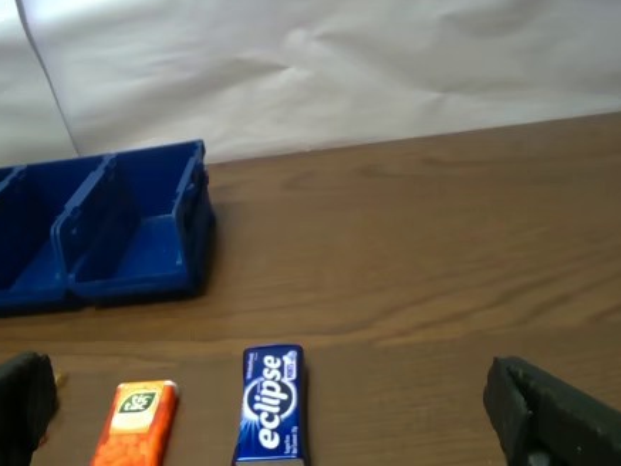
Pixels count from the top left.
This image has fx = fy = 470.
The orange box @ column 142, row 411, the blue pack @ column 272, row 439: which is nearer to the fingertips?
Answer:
blue pack
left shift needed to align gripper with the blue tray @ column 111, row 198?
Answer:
yes
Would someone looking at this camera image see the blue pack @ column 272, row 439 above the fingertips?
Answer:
no
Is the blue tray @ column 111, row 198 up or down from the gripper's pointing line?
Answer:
down
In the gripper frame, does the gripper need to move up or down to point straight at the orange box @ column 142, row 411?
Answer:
down
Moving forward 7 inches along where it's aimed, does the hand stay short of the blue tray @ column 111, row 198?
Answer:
yes
